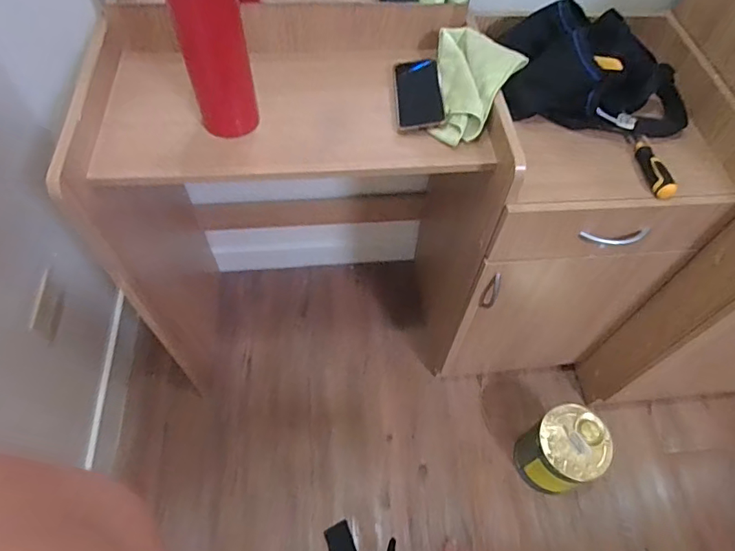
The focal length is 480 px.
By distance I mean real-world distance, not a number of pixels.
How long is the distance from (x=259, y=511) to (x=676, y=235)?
1031 millimetres

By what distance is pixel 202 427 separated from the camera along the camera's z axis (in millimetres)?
1223

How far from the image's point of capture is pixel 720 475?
1.191m

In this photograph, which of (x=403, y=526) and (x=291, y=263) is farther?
(x=291, y=263)

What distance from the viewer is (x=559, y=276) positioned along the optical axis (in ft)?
2.913

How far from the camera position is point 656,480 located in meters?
1.214

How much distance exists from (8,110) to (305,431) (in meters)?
0.889

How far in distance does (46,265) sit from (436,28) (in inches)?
35.05

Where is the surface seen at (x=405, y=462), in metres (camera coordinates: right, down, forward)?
(0.097, 0.465, 1.189)

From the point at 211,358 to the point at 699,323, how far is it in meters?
1.134

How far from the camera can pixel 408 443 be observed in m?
1.210

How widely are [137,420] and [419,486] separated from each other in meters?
0.717

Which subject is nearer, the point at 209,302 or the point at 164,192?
the point at 164,192

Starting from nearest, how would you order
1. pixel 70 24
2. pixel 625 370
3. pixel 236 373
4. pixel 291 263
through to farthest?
pixel 70 24, pixel 625 370, pixel 236 373, pixel 291 263

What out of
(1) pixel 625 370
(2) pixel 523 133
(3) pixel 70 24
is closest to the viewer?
(2) pixel 523 133

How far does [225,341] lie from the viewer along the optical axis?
134.7 cm

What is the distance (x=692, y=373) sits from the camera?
121.3 cm

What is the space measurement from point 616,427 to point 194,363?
1.147 m

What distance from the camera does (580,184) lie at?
740 mm

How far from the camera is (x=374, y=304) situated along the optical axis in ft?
4.669

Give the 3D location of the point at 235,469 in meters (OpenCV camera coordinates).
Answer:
(-0.316, 0.466, 1.166)

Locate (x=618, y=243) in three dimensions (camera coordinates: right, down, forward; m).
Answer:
(0.418, -0.053, 0.791)
